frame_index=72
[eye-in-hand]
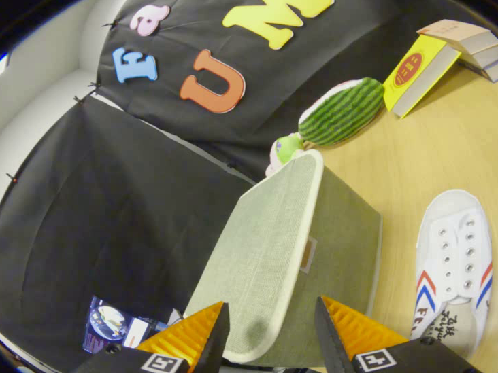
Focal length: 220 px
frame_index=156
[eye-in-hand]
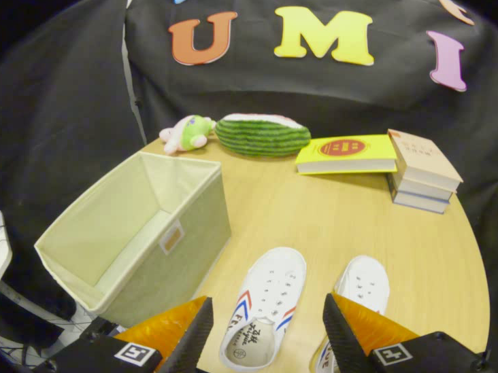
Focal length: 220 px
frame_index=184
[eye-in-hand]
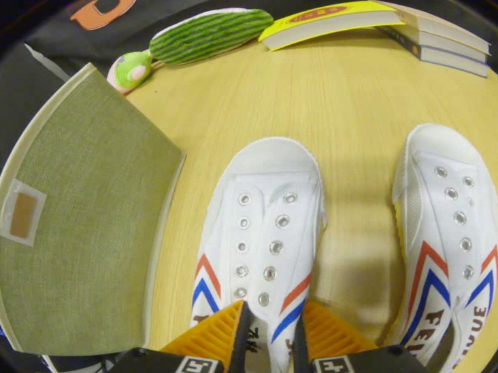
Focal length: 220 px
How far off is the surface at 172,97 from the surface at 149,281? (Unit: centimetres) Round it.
36 centimetres.
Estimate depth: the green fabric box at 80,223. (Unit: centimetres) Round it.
14 centimetres.
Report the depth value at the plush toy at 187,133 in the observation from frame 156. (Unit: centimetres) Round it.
71 centimetres.
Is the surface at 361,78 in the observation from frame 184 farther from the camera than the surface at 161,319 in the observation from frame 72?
No.
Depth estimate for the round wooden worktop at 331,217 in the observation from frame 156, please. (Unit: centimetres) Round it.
45 centimetres.
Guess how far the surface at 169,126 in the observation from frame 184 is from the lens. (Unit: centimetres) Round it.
33 centimetres.
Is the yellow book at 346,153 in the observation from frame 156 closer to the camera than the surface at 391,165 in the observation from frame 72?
No.
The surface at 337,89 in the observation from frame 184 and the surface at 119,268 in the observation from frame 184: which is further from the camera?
The surface at 337,89 in the observation from frame 184.
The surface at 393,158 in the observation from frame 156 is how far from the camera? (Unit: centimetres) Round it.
46 centimetres.
